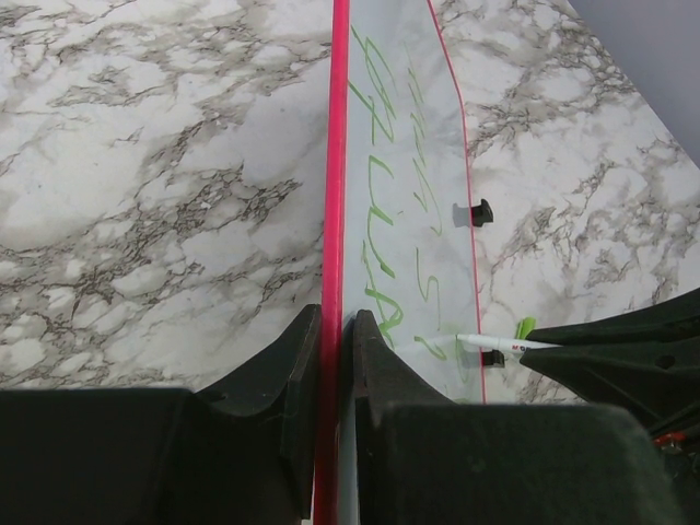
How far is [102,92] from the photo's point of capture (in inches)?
14.65

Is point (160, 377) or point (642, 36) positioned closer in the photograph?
point (160, 377)

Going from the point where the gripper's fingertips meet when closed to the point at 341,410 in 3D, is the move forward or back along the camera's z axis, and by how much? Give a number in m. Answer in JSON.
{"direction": "back", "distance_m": 0.030}

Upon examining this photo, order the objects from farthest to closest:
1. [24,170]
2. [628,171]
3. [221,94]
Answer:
[628,171], [221,94], [24,170]

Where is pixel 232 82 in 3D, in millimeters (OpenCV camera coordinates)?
(-118, -181, 416)

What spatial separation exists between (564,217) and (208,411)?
0.545 m

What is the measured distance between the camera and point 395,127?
222mm

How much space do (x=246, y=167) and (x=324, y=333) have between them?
0.992ft

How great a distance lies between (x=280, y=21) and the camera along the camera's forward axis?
458 mm

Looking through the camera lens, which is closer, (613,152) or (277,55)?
(277,55)

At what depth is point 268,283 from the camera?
369 mm

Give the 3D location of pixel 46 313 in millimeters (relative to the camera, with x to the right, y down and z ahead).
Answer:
(-224, 33, 310)

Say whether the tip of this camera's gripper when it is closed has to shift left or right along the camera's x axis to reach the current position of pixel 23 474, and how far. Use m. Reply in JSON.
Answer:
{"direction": "left", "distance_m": 0.017}

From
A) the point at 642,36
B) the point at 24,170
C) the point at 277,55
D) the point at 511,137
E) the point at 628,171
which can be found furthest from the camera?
the point at 642,36

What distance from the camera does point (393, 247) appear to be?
0.195 metres

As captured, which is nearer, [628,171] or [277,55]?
[277,55]

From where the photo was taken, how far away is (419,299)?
228 millimetres

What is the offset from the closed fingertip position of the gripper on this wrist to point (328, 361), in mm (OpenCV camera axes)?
(-1, 8, -26)

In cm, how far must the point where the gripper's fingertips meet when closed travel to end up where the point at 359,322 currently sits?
2.4

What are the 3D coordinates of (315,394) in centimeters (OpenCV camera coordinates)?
(-1.0, 3.5, 11.8)

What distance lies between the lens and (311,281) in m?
0.382

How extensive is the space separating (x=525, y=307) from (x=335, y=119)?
363 millimetres

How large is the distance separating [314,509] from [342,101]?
135 millimetres

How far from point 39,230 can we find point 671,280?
680mm

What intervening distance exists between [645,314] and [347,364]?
20.8cm

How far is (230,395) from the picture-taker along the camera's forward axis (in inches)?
2.91

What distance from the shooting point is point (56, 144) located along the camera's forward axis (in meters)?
0.347
